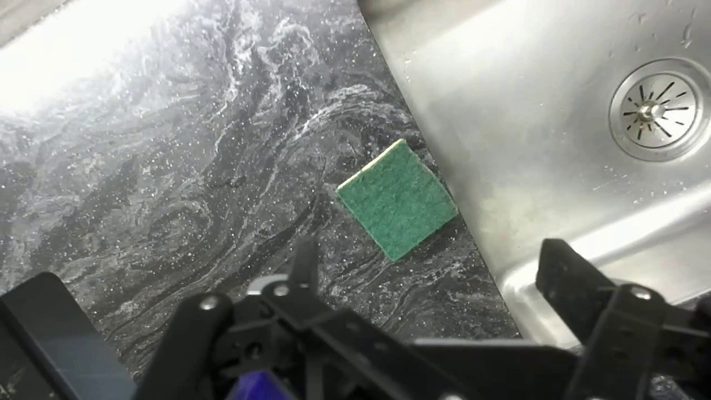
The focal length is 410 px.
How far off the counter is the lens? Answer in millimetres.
343 millimetres
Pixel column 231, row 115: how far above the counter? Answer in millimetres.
0 millimetres
